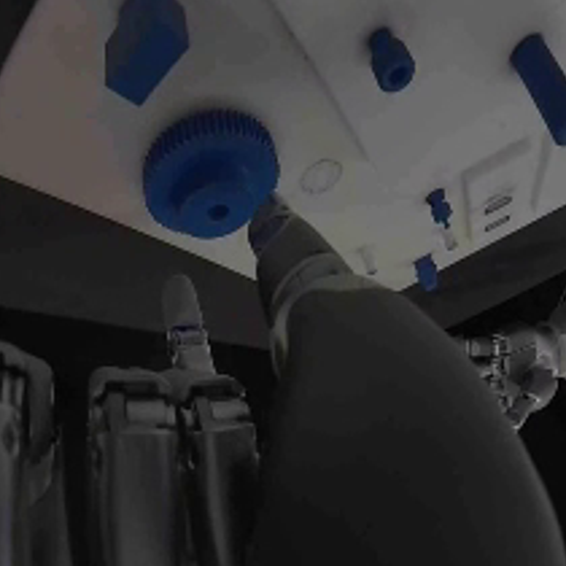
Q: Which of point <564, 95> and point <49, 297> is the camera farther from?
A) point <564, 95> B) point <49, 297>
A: B) point <49, 297>
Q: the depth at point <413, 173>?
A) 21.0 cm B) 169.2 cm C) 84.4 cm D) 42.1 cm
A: A) 21.0 cm
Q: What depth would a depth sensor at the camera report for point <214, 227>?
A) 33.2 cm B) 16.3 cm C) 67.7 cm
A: B) 16.3 cm
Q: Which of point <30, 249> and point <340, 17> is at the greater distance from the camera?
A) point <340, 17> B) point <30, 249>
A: B) point <30, 249>
